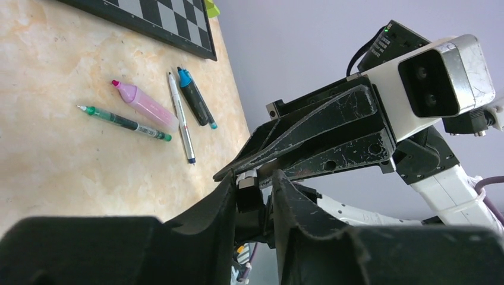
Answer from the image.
Input: What width must the gripper clear to close on the pink highlighter (centimeters)? No need to be exact. Say it as you would aloud.
Output: Two centimetres
Input: Which lies at the greater depth: the green pen or the pink highlighter?
Output: The pink highlighter
